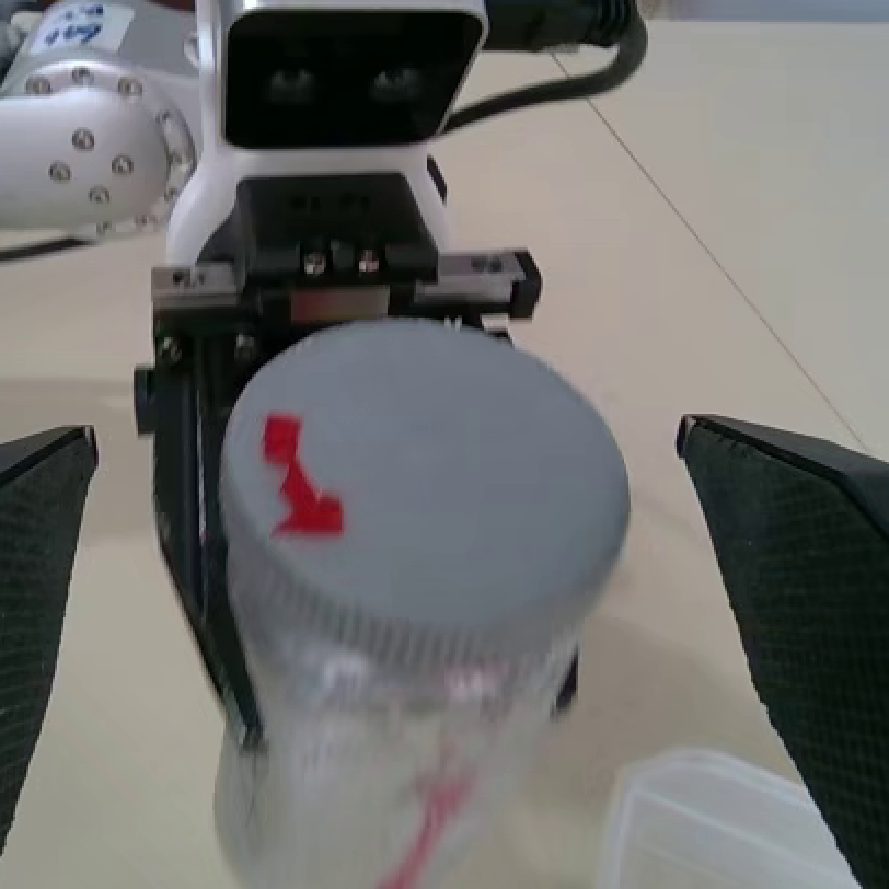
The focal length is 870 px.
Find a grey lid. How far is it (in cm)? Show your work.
Pixel: (474, 469)
Edges: (222, 493), (627, 493)
Apparent span = 627 - 222 = 405 px
Real span ≈ 4.2 cm
Distance from the camera = focal length · real span / apparent span = 870 · 4.2 / 405 = 9.0 cm
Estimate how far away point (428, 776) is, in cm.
10.0
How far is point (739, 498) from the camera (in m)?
0.090
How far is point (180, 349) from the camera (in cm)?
15.5
